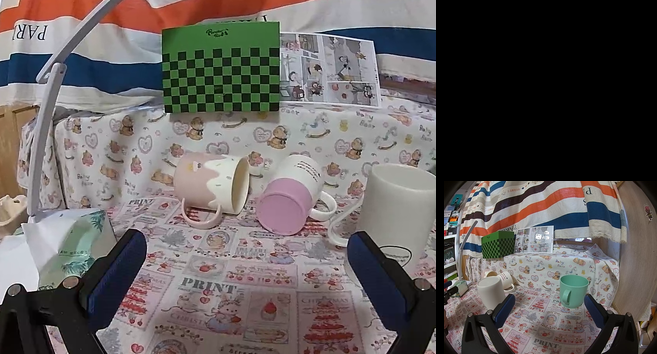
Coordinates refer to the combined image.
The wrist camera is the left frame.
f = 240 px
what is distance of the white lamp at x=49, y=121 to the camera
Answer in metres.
0.247 metres
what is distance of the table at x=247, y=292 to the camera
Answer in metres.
0.205 metres
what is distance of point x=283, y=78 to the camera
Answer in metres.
0.412 metres
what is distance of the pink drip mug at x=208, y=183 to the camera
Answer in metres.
0.311 metres
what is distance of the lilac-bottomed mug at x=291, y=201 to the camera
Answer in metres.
0.258 metres
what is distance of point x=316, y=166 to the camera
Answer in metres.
0.320 metres
